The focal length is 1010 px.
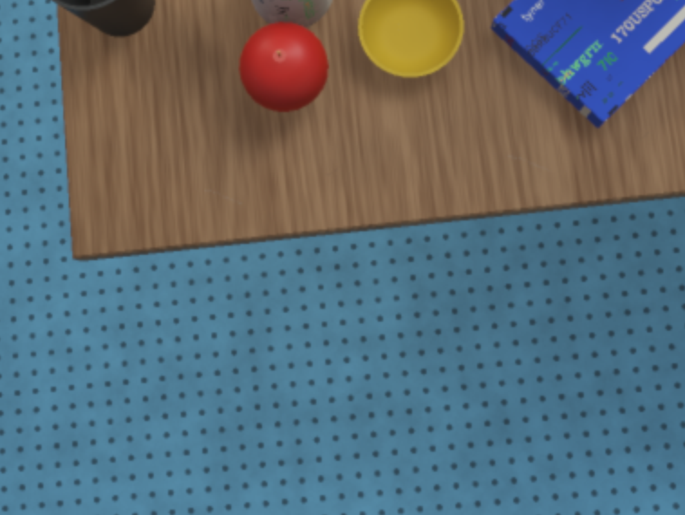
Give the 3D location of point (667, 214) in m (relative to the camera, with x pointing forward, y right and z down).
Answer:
(1.463, 0.465, -0.063)

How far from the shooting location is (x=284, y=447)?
1456 mm

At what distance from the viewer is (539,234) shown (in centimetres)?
146.8

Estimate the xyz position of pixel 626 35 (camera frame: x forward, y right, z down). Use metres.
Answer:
(0.850, 0.238, -0.187)

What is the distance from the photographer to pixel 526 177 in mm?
868

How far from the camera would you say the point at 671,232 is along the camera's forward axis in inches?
57.50

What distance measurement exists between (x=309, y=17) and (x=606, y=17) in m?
0.251

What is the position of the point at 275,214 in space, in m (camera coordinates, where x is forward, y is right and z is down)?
(0.874, -0.058, -0.038)

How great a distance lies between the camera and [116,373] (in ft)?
4.841

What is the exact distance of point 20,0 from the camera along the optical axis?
1.533 meters

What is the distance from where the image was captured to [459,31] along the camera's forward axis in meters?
0.857

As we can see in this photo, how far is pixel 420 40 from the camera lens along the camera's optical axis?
878mm

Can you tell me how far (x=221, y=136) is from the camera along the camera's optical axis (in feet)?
2.894
